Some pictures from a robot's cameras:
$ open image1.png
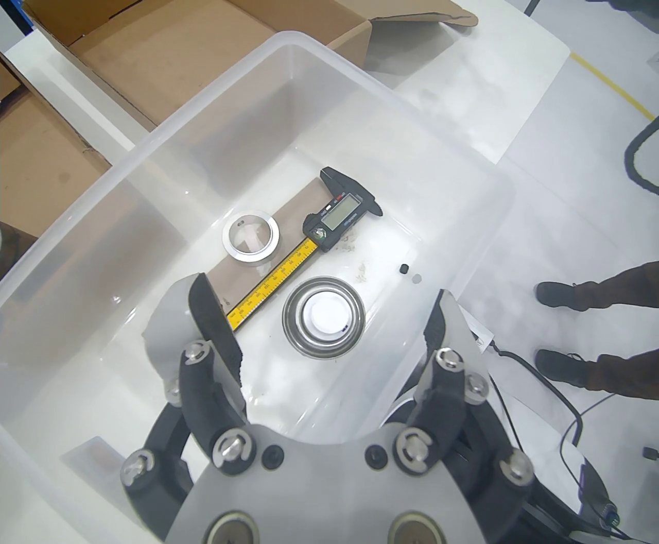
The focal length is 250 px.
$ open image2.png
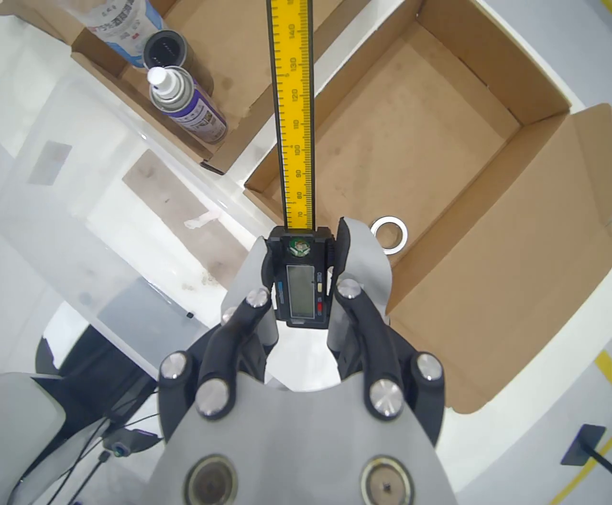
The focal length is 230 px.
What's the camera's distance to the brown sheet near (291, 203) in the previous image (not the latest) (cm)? about 24.1 centimetres
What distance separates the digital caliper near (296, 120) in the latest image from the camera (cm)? about 9.7 centimetres
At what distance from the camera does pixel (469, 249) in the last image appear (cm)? about 24.6 centimetres
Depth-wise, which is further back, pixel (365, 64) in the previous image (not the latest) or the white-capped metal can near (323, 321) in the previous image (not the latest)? pixel (365, 64) in the previous image (not the latest)
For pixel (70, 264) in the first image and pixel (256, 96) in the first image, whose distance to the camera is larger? pixel (256, 96) in the first image
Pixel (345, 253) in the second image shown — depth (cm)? about 10.3 centimetres
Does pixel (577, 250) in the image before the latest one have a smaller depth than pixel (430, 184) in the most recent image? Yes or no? no
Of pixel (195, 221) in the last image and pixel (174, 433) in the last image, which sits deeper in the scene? pixel (195, 221) in the last image
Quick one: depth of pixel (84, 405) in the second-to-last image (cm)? about 18.8 centimetres
